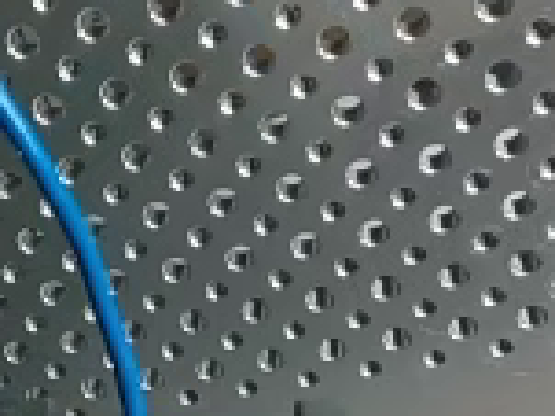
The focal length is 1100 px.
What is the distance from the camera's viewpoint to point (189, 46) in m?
0.298

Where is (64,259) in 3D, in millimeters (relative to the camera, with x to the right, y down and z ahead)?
(-65, 15, 332)

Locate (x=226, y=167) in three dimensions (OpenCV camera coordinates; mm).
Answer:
(-15, -11, 316)

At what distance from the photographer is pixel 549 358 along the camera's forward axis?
0.352 m

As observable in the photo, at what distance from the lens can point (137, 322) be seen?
34.7 cm

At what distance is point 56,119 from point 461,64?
0.361 feet

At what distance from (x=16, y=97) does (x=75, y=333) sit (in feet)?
0.273

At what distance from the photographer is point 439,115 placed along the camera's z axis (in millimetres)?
309

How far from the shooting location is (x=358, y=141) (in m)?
0.313

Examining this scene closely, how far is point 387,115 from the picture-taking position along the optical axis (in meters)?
0.309

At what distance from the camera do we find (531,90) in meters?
0.305

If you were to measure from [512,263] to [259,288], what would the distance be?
75mm

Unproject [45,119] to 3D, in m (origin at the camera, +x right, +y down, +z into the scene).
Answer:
(-0.065, -0.025, 0.310)

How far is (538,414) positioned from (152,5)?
0.593ft

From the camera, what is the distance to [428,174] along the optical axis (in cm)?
31.8

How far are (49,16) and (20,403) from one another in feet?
0.454

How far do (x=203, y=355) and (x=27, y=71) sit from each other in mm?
108

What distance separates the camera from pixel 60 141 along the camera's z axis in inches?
12.27
